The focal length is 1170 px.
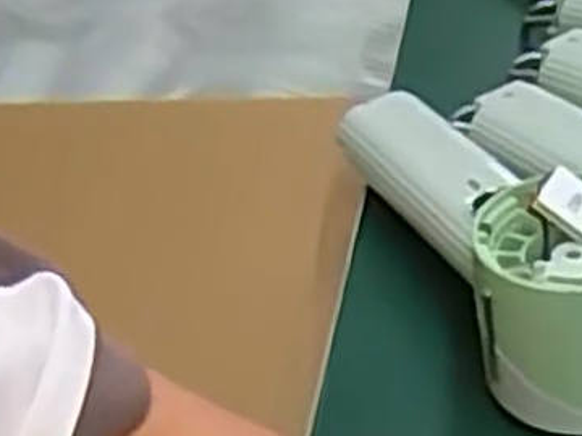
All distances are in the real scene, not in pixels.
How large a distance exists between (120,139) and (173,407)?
28.9 centimetres

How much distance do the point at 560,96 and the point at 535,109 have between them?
0.047 ft

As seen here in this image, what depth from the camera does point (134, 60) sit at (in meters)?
0.78

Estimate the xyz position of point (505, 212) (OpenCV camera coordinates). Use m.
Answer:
(0.070, -0.002, 0.380)

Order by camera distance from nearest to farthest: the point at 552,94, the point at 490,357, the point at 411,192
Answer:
the point at 490,357 < the point at 411,192 < the point at 552,94

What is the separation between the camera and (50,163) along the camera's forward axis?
0.59m

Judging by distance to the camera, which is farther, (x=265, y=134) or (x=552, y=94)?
(x=265, y=134)

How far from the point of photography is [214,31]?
0.76m

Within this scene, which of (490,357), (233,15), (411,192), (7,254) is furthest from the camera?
(233,15)

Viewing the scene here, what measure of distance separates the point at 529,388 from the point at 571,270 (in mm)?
40

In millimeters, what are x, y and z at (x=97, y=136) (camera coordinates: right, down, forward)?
(-95, -40, 581)

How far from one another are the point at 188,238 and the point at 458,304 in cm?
18.3

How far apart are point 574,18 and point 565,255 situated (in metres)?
0.20

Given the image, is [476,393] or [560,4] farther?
[560,4]

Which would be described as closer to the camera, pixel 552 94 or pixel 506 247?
pixel 506 247

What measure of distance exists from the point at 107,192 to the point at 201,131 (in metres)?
0.06

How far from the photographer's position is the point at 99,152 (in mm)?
581

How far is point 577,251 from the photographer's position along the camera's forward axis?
1.200 ft

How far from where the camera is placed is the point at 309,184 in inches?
21.31

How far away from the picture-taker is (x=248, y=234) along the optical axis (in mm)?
557

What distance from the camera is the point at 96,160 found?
22.91 inches

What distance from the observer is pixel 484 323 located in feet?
1.22

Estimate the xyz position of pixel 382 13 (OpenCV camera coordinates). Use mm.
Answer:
(58, -130, 742)
